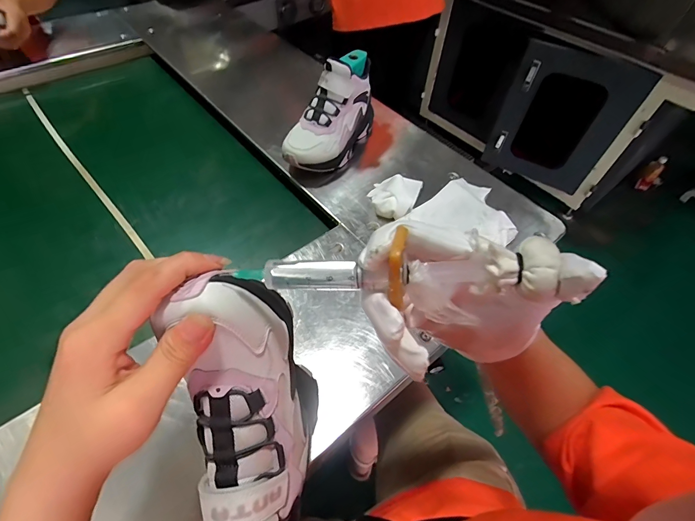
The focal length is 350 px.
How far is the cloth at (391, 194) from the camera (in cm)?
57.6
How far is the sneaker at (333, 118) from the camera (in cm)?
61.4
